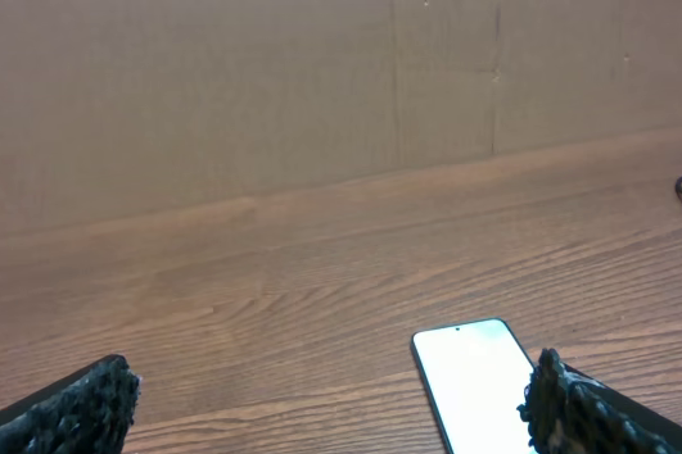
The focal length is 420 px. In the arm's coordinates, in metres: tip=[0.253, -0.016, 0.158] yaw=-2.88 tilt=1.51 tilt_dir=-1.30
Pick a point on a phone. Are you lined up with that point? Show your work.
Phone: at (472, 358)
Spot straight below the gripper: below the image
Offset right in the image ≈ 0.078 m
Offset up in the image ≈ 0.148 m
Image right, in the arm's axes = (cos(yaw), sin(yaw)) = (cos(-2.88), sin(-2.88)) = (-0.966, -0.259)
Image up, in the arm's axes = (-sin(yaw), cos(yaw)) = (0.259, -0.966)
Move = offset right × image right + offset up × image up = 0.078 × (-0.966, -0.259) + 0.148 × (0.259, -0.966) = (-0.037, -0.163) m
Goal = tip + move = (0.253, -0.016) + (-0.037, -0.163) = (0.216, -0.179) m
Length of the move = √((-0.037)² + (-0.163)²) = 0.167 m
Lined up (within 0.02 m)? 0.167 ≥ 0.02, so no
